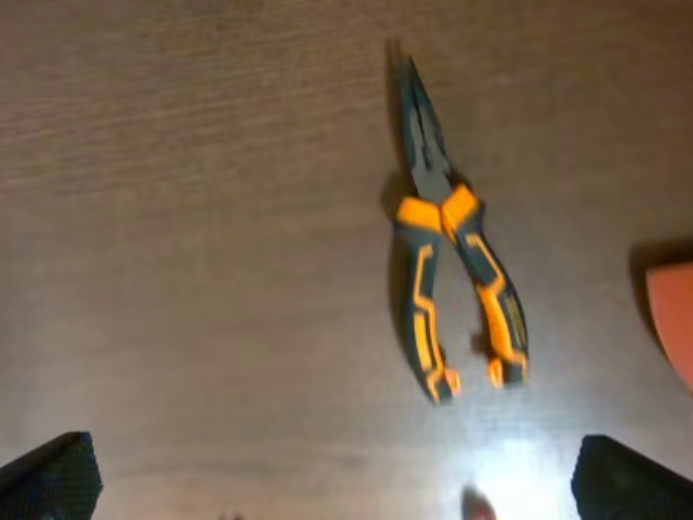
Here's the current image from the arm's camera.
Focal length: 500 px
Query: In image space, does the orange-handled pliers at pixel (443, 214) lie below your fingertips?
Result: no
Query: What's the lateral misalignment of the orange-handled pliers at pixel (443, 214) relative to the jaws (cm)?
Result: 5.2 cm right
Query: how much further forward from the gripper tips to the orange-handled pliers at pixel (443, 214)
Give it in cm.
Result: 15.3 cm
